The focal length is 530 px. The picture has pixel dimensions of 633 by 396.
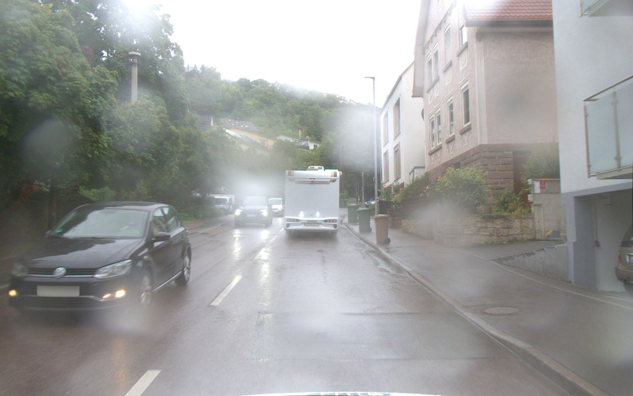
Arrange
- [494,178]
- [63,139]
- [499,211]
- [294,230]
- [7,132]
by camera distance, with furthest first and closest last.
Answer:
[294,230]
[494,178]
[499,211]
[63,139]
[7,132]

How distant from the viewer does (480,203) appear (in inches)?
625

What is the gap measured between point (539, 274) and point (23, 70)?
10.7 metres

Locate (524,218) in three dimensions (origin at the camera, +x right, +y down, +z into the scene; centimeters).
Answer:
(559, 63, 1465)

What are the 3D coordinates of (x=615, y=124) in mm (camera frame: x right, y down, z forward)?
(4709, -1069, 8539)

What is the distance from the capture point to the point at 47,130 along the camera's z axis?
11216mm

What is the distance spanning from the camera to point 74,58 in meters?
10.7

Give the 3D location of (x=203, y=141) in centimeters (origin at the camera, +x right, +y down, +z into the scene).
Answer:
(-741, -322, 3352)

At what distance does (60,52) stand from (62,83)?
593mm

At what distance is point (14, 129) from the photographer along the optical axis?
9.93m

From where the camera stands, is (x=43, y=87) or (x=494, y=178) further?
(x=494, y=178)

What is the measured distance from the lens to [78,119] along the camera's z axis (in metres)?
11.1

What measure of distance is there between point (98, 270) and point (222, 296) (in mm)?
2041

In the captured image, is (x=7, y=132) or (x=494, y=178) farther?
(x=494, y=178)

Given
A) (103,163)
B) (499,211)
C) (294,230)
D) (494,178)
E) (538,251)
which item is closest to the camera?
(538,251)

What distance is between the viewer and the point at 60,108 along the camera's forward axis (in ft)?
33.2

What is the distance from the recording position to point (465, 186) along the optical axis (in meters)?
15.7

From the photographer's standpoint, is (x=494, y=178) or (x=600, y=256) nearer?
(x=600, y=256)

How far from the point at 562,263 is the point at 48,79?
1150 cm

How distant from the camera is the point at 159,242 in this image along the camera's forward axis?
779cm

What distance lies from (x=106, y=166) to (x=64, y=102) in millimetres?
10828

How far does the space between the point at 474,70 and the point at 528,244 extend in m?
7.92

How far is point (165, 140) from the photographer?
20.9 m
